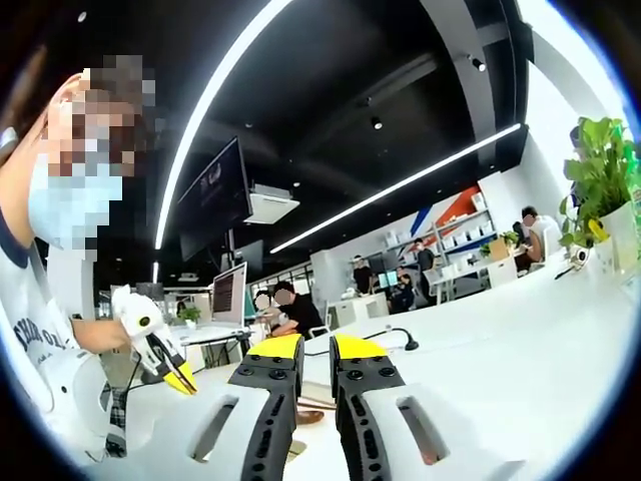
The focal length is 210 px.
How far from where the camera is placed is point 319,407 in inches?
10.48

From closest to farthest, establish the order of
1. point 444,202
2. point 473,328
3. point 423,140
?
point 473,328 → point 423,140 → point 444,202

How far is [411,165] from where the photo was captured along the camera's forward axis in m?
3.673

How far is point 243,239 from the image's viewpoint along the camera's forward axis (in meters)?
4.931

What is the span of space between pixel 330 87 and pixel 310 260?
509.0 centimetres

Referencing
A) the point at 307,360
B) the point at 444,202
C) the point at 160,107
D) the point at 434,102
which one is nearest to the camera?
the point at 307,360

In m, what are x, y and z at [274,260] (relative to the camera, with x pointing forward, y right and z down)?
(5.995, -1.223, 0.567)

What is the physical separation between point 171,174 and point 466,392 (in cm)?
285.2

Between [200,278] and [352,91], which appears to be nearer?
[352,91]

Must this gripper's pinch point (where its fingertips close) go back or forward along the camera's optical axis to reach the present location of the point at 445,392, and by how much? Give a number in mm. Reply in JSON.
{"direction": "forward", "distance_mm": 73}

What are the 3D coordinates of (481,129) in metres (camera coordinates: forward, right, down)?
(2.389, 2.753, -1.859)

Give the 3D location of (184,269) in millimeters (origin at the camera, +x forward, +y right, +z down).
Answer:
(5425, -3978, 863)

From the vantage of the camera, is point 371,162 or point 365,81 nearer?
point 365,81

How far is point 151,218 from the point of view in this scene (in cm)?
336.6

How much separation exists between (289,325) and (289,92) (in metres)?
2.729

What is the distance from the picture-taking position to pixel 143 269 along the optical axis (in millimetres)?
4871

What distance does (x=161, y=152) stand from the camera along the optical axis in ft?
7.157

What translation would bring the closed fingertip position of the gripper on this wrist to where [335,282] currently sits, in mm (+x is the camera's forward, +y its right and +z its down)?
(5615, 470, 1094)

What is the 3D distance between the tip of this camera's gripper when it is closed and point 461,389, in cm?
25.1

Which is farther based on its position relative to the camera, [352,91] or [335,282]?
[335,282]

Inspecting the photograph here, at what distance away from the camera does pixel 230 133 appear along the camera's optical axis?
8.029 ft

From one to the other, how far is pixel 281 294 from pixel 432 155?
3.614 m

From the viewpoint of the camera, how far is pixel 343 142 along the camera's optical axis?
2.968 meters

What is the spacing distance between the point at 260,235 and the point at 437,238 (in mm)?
4302

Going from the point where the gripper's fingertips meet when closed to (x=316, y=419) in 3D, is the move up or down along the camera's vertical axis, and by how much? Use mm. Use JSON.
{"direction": "down", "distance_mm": 194}

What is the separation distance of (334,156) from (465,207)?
3490mm

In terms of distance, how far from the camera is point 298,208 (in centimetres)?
444.4
